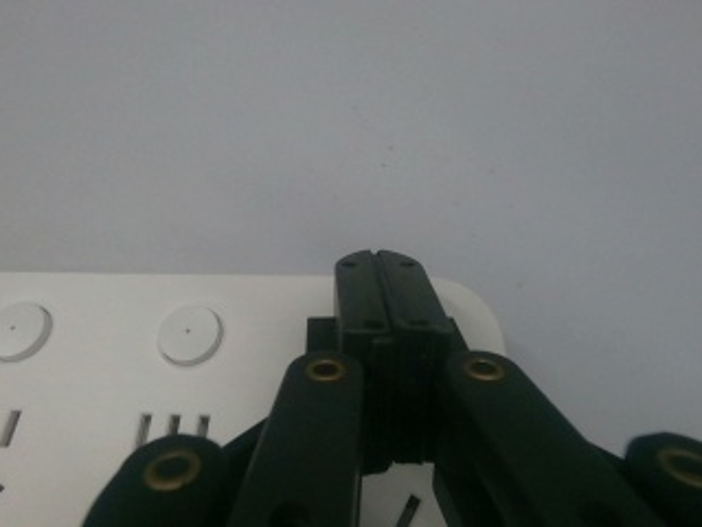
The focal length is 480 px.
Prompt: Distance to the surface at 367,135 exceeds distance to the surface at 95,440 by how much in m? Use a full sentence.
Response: The camera's distance to the surface at 367,135 is greater than its distance to the surface at 95,440 by 0.092 m.

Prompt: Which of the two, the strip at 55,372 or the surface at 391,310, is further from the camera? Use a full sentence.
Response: Comparing the strip at 55,372 with the surface at 391,310, the object at greater depth is the strip at 55,372.

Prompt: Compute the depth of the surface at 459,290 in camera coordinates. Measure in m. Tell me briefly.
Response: The surface at 459,290 sits 0.117 m from the camera.

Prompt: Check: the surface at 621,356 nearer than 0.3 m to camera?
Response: yes

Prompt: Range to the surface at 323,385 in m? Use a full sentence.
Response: In camera coordinates, the surface at 323,385 has a depth of 0.067 m.

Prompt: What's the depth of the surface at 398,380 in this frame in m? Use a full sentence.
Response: The z-distance from the camera to the surface at 398,380 is 0.074 m.

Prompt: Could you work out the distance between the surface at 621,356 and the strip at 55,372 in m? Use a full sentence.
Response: The estimated distance from the strip at 55,372 to the surface at 621,356 is 0.152 m.

